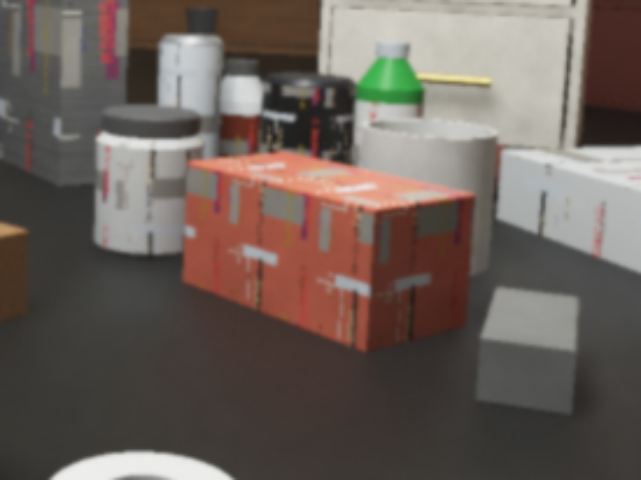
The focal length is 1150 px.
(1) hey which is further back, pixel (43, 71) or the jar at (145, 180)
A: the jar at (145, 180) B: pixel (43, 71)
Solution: B
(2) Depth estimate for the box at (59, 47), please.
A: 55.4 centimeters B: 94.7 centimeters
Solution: B
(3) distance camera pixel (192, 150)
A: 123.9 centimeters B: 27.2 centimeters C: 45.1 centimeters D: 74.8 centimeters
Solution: D
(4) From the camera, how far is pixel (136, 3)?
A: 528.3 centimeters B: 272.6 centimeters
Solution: B
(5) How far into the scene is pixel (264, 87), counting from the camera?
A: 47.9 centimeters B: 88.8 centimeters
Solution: B
